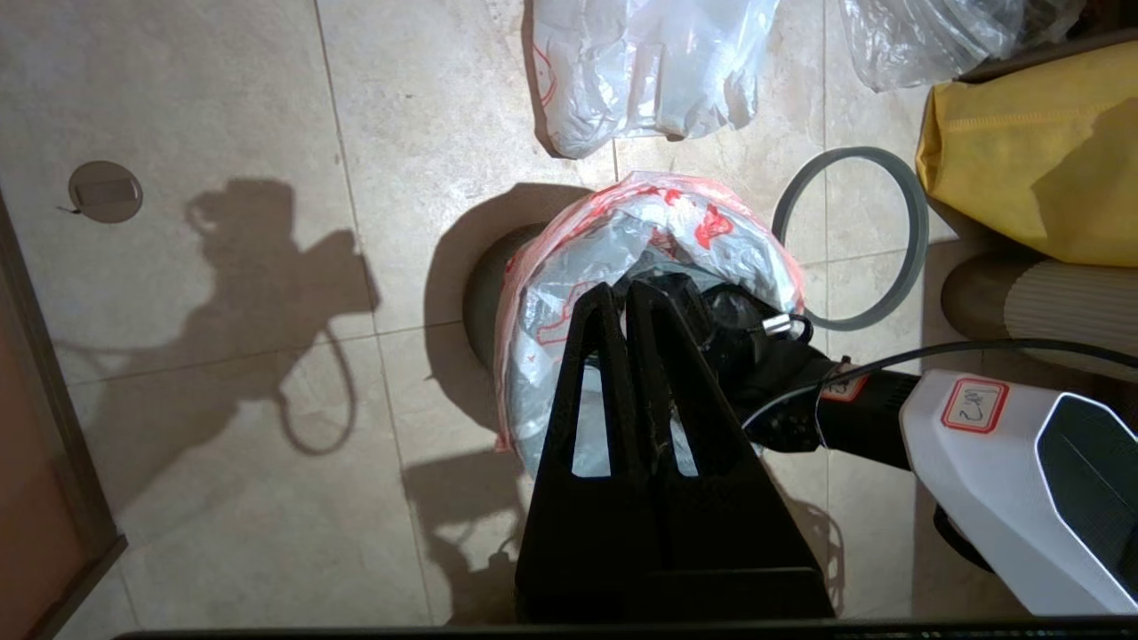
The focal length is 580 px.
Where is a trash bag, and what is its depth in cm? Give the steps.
Location: (645, 63)
Opposite edges: (536, 79), (758, 79)
Size in the image = 758 - 536 = 222 px
Real size ≈ 23.6 cm
Distance from the camera = focal length · real size / size in the image = 580 · 23.6 / 222 = 61.7 cm
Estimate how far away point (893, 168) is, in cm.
78.2
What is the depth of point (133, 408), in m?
0.63
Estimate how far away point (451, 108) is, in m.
0.65
